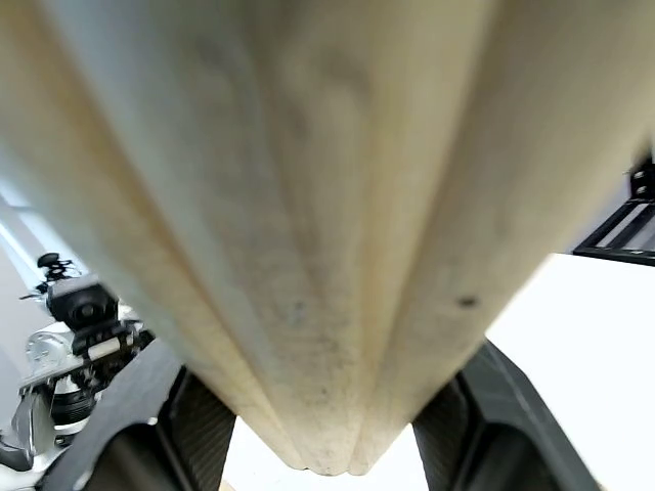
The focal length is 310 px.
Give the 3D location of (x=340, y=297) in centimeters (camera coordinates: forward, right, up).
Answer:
(4.5, 0.2, -0.5)

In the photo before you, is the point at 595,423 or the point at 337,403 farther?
the point at 595,423

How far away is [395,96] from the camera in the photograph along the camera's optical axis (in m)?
0.033

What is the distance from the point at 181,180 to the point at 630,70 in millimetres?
51

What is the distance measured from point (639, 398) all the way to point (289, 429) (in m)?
0.351

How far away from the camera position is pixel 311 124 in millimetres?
34

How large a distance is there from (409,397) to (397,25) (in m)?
0.060

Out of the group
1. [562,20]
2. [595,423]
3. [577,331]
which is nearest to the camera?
[562,20]

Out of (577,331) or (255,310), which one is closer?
(255,310)

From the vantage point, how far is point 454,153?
0.036 meters

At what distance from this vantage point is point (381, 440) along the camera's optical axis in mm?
77

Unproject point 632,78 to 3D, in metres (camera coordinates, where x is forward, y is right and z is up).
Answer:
(0.032, 0.033, 0.020)

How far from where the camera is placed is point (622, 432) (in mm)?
252

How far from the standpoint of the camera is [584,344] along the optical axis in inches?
13.34

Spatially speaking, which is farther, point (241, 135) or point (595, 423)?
point (595, 423)

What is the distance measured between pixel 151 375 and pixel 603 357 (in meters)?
0.415

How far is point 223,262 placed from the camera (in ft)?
0.141

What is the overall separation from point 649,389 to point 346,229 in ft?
1.253

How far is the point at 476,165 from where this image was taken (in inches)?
1.41

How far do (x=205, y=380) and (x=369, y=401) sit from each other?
3.3 cm

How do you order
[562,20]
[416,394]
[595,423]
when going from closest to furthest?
[562,20]
[416,394]
[595,423]

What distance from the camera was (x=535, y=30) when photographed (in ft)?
0.102

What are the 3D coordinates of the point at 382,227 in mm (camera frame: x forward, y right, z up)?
(41, 8, 5)
